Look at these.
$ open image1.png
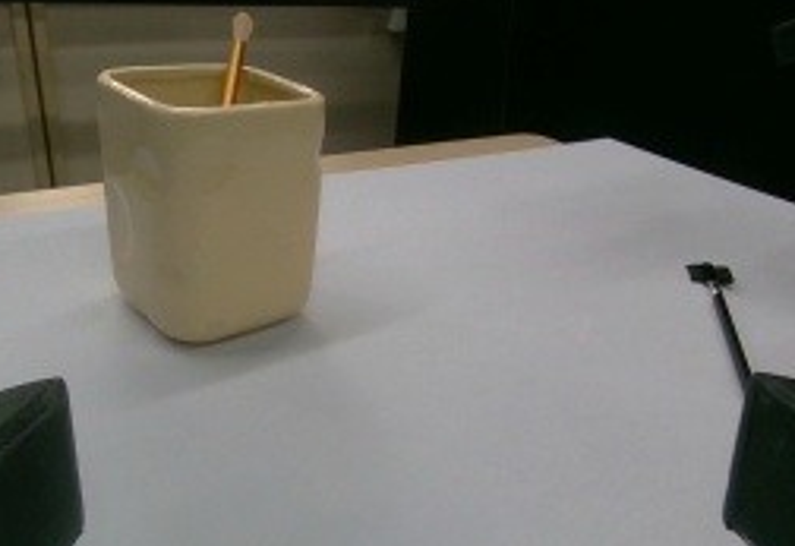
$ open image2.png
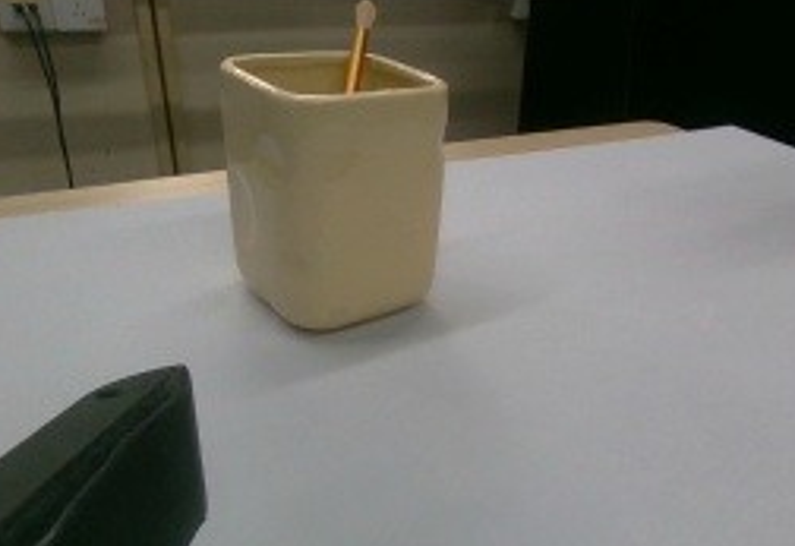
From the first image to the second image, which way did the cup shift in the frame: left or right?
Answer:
right
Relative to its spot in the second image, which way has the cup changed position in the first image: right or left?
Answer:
left
